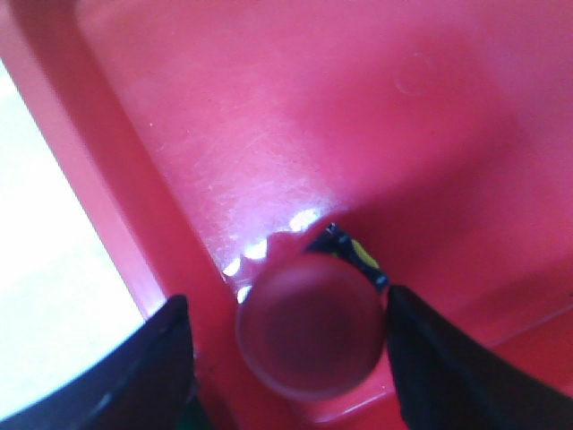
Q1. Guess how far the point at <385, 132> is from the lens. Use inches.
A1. About 7.1 in.

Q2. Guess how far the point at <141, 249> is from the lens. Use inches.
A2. About 6.6 in.

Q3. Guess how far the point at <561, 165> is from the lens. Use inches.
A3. About 6.7 in.

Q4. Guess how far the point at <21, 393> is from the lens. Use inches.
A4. About 8.3 in.

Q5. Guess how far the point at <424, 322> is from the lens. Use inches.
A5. About 3.6 in.

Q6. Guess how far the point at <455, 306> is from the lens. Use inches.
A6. About 7.0 in.

